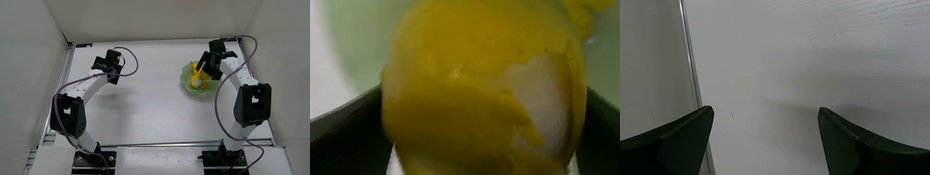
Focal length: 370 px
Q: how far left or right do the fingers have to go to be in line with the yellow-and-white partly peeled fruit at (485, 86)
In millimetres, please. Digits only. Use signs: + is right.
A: 3
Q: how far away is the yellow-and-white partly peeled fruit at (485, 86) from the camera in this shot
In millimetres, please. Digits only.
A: 95
